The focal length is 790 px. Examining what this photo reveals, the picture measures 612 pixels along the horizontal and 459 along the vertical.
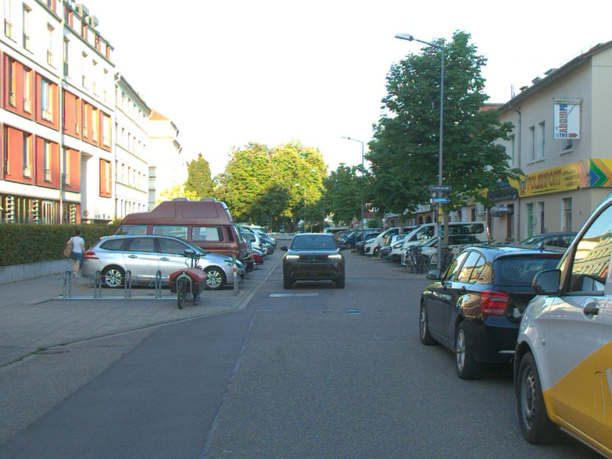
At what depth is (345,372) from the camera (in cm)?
884

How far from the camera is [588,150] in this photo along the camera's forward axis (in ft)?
99.1

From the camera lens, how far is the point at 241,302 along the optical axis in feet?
59.2

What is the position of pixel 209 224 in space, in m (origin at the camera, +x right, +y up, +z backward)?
(-2.99, 0.15, -24.86)

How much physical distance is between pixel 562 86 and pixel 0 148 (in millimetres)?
27605

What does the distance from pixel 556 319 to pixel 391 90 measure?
1136 inches

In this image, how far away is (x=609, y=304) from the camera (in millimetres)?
4564

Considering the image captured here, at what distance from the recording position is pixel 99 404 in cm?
766

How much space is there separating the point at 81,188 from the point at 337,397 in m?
50.9

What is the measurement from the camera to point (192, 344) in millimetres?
11487

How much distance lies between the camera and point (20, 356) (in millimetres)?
11170

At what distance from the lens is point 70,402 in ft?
25.4

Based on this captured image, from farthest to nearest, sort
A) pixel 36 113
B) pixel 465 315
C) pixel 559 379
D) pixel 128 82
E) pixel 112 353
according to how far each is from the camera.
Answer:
pixel 128 82 → pixel 36 113 → pixel 112 353 → pixel 465 315 → pixel 559 379

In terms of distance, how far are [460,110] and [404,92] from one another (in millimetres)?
2365

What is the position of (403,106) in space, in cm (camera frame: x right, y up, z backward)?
(421, 507, -3417)

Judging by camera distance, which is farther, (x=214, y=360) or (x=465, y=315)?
(x=214, y=360)

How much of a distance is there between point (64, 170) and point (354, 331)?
1721 inches

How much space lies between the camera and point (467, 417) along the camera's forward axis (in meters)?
7.13

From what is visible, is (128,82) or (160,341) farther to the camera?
(128,82)

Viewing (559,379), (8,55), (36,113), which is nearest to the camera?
(559,379)

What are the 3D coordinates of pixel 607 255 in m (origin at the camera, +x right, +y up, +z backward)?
(1.89, -0.16, -4.92)

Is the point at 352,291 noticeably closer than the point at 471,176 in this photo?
Yes

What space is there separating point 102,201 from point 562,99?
4022 centimetres
